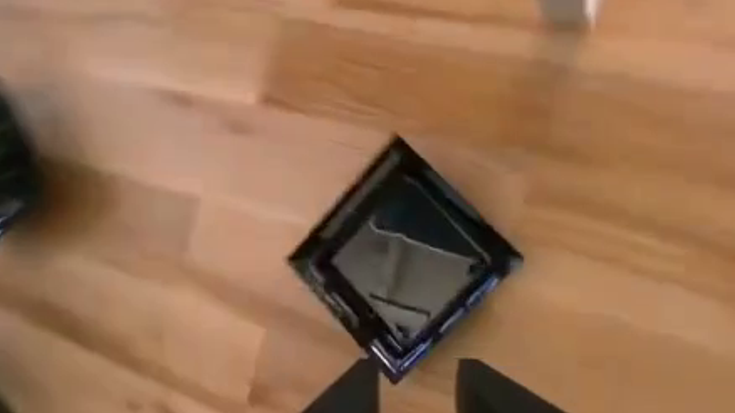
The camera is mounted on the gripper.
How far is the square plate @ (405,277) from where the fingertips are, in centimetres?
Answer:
9 centimeters
